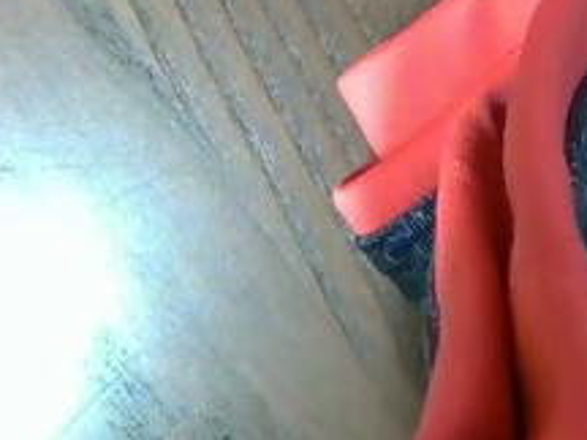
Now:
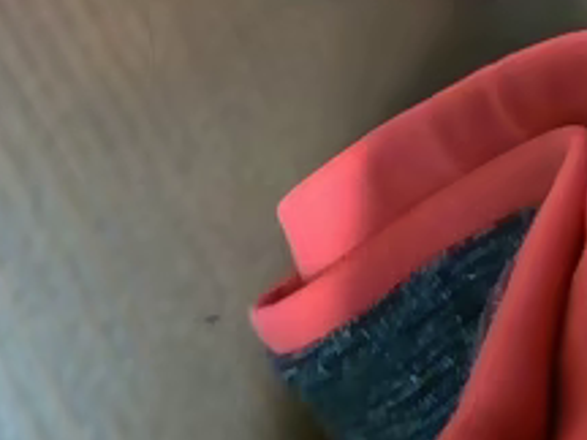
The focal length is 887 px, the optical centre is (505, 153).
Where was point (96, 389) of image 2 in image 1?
[292, 66]
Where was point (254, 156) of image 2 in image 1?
out of view
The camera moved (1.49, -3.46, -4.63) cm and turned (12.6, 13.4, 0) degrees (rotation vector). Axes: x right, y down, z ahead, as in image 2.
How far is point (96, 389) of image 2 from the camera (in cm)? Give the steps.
Same point in image 1: (292, 66)
Lens distortion: small
Without the rotation = (292, 66) rotated by (-12.6, -13.4, 0) degrees = (53, 264)
Disparity in y = 264 - 389 = -125 px
Pixels from centre = 264 - 153 = 111 px
Depth = (focal length * move down - pixels from centre * move ahead) / disparity = (887 * (-3.46) - 111 * (-4.63)) / (-125) = (-3069.02 - (-513.93)) / (-125) = -2555.09 / (-125) = 20.4 cm
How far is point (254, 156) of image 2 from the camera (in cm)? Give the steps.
Same point in image 1: out of view, so can't triangulate
Depth by eye ~ 22.1 cm
